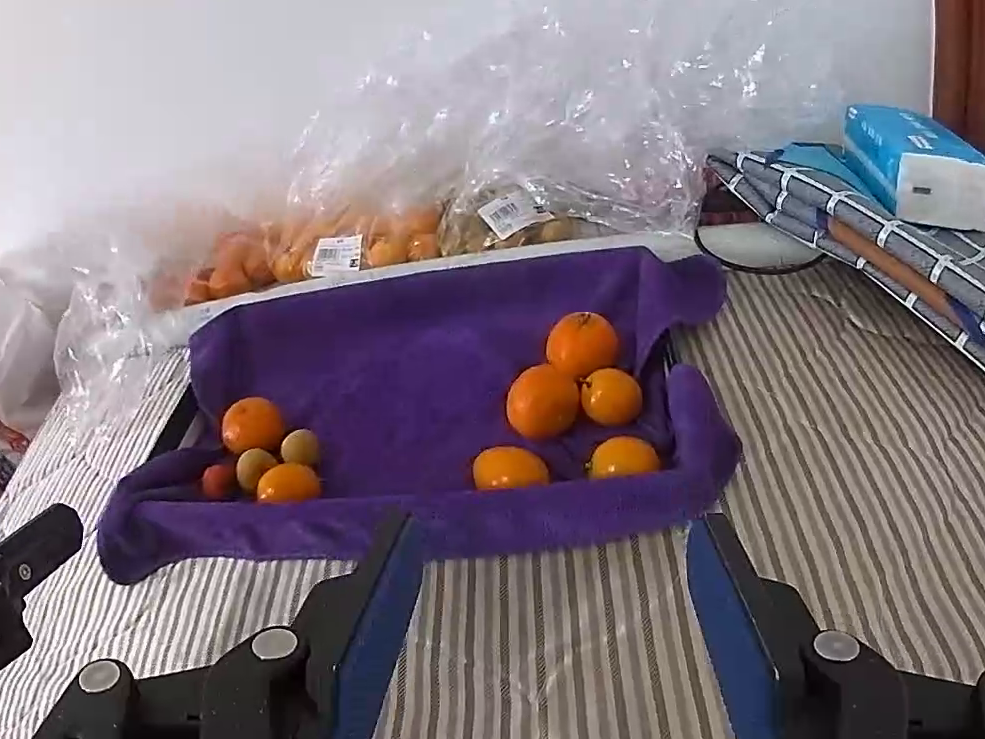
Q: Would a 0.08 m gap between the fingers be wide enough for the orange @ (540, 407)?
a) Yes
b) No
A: a
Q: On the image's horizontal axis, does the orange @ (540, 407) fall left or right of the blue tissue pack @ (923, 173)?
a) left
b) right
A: a
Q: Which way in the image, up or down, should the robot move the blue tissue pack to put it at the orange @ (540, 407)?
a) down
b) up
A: a
